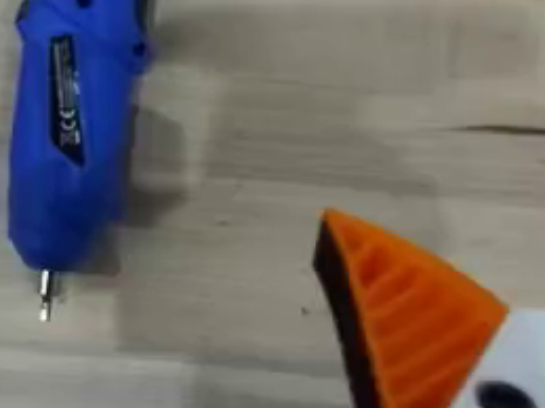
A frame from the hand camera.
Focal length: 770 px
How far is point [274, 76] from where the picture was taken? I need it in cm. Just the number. 35.3
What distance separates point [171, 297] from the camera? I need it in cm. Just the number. 35.9
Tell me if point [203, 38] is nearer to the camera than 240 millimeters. no
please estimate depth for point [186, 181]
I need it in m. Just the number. 0.353
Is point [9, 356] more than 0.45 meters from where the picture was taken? no
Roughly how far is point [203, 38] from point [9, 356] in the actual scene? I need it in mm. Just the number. 173
